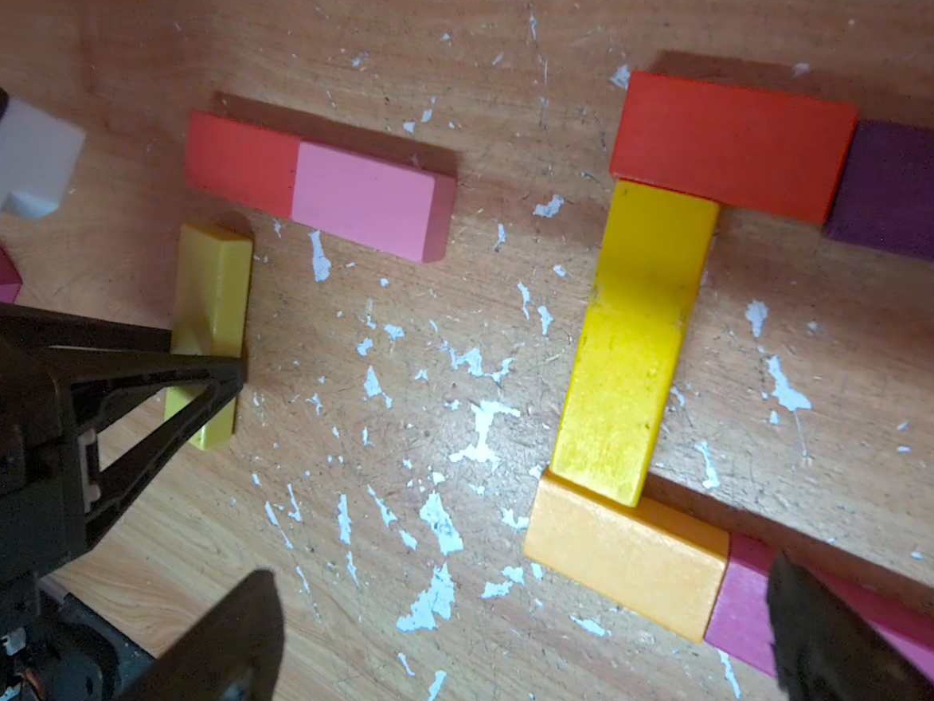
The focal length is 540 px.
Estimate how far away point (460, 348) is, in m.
0.201
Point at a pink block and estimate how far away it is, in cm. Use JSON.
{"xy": [369, 201], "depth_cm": 19.1}
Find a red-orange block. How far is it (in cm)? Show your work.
Location: (730, 144)
Opposite edges: (622, 119), (843, 167)
Span in the image = sqrt((843 - 622)^2 + (167 - 119)^2) = 226 px
Physical span: about 5.9 cm
Distance from the camera = focal length * physical span / span in the image = 540 * 5.9 / 226 = 14.1 cm
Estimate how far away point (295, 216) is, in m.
0.205
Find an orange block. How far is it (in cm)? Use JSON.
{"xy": [627, 548], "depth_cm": 16.7}
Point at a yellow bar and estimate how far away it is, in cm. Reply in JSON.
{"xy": [635, 337], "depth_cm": 16.0}
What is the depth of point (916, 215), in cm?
13.1
